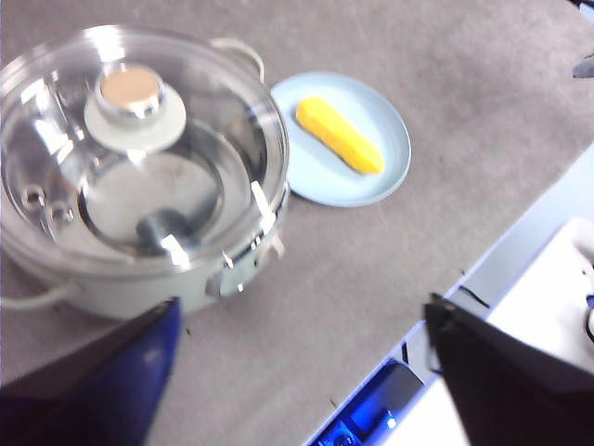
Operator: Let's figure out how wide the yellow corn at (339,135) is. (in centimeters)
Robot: approx. 4.0 centimeters
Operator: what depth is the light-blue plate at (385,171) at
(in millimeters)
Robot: approx. 536 millimeters
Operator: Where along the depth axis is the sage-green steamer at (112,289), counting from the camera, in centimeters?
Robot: approx. 30.9 centimeters
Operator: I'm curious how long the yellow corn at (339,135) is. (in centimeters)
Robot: approx. 13.3 centimeters
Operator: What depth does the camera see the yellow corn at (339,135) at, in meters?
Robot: approx. 0.517 meters
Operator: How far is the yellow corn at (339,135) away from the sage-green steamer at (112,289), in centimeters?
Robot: approx. 31.8 centimeters
